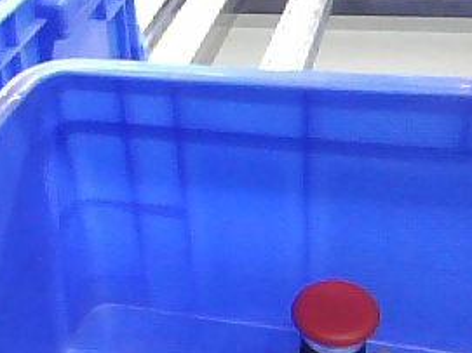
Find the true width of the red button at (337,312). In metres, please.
0.037m.
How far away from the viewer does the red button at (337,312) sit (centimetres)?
37.5cm.
